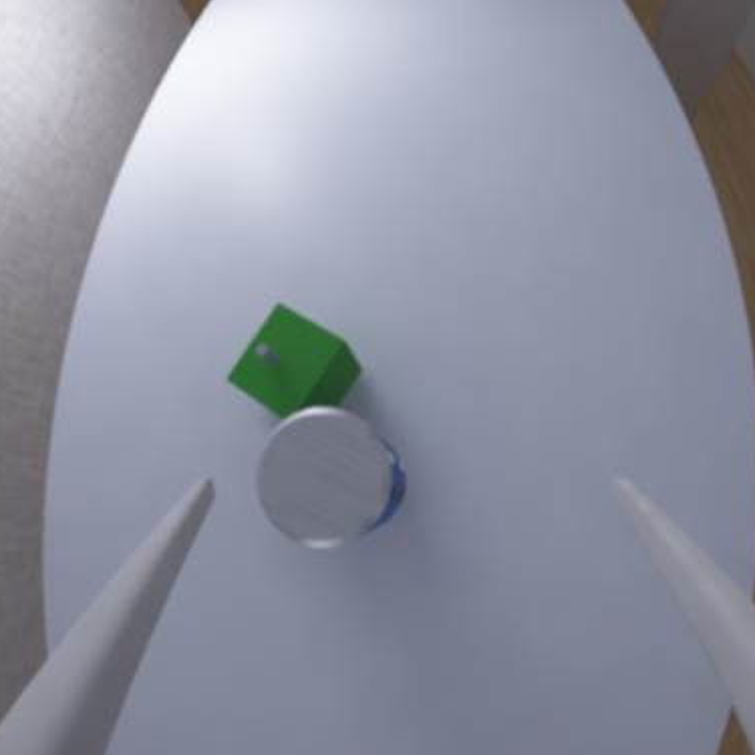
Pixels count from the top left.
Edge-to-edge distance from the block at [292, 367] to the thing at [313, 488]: 0.009 m
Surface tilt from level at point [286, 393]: 0°
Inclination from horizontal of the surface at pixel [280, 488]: 0°
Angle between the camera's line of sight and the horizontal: 73°
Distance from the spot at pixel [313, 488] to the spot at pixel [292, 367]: 0.091 m
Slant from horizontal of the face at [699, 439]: 0°
